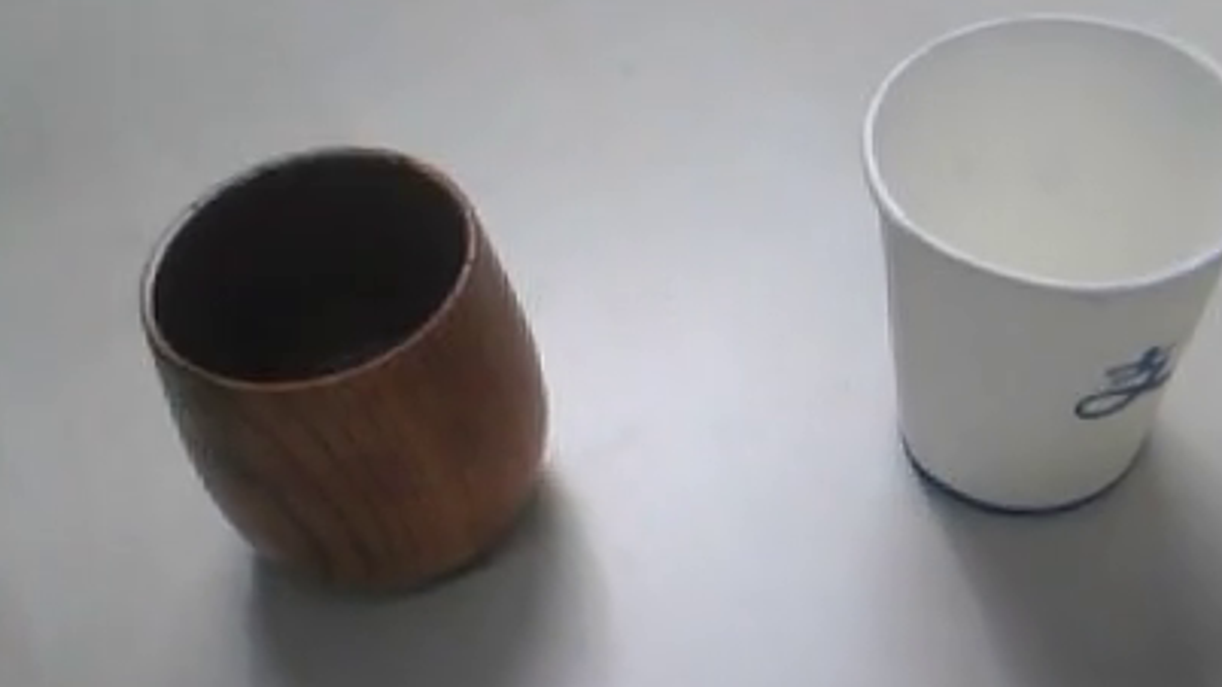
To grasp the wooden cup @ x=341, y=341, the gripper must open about 7.1 cm.
